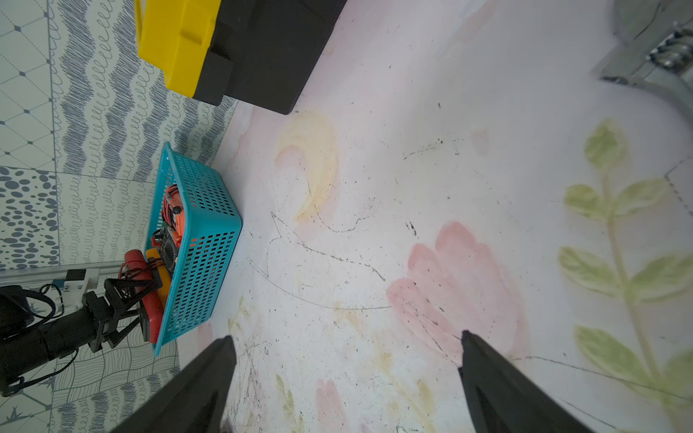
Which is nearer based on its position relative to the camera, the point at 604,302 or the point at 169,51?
the point at 604,302

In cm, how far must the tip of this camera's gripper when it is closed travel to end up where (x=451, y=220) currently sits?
14.6

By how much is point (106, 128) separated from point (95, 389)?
0.634m

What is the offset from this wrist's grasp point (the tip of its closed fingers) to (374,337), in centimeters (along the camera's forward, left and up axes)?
(15.6, -3.1, -7.1)

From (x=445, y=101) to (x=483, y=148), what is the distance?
0.052 m

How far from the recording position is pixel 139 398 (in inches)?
26.65

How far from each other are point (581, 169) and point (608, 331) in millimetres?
90

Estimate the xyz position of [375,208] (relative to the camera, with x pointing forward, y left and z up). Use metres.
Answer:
(0.257, -0.035, 0.004)

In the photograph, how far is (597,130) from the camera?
0.145 m

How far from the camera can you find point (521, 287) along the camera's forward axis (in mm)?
168

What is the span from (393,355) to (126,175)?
697 millimetres

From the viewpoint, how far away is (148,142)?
1.776 ft

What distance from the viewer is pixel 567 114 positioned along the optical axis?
0.508 feet

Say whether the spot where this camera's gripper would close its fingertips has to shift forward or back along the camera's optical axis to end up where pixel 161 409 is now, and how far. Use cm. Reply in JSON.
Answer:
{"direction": "back", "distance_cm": 3.4}

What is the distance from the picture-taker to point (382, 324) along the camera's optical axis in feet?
0.802

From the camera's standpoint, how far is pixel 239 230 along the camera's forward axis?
1.539 ft

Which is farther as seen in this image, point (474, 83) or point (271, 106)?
point (271, 106)

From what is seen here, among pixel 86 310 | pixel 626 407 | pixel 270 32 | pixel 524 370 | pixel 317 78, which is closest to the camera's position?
pixel 626 407

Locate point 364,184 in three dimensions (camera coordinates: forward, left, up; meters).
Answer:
(0.269, -0.024, 0.028)

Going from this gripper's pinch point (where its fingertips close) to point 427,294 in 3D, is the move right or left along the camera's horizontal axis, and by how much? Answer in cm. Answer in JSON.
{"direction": "right", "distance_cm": 7.4}

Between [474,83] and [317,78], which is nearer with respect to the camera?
[474,83]

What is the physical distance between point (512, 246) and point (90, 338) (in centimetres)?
64.3

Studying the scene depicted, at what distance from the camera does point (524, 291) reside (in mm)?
166

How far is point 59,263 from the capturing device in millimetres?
708

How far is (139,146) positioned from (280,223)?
1.367ft

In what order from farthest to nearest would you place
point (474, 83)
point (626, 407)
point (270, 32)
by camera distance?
point (270, 32), point (474, 83), point (626, 407)

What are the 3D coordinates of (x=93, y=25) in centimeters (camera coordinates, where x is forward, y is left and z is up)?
(37.0, 38.1, 26.5)
